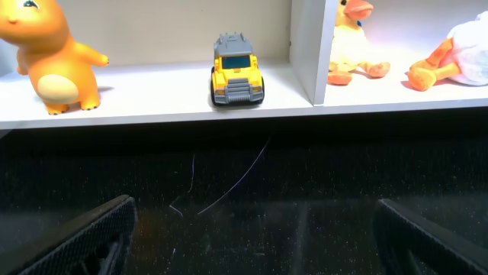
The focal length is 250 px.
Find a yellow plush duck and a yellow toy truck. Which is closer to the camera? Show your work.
Yellow plush duck: at (351, 53), depth ≈ 34.5 cm
Yellow toy truck: at (238, 81), depth ≈ 27.2 cm
Comparison: 27.2 < 34.5
Answer: yellow toy truck
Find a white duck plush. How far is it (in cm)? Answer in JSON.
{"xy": [456, 62], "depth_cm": 30.3}
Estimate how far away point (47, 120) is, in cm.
30.3
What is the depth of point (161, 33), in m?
0.428
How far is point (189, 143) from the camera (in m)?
0.411
